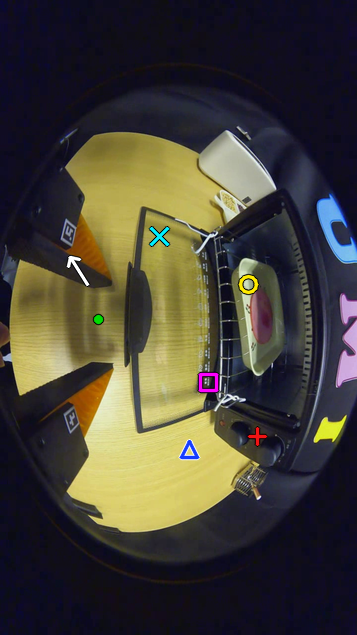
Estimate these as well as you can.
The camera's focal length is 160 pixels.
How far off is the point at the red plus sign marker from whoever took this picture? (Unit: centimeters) 13 cm
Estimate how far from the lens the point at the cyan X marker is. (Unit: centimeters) 22 cm
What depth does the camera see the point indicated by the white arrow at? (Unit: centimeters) 7 cm
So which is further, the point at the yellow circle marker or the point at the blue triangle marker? the point at the blue triangle marker
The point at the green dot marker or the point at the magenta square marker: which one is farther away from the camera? the point at the magenta square marker
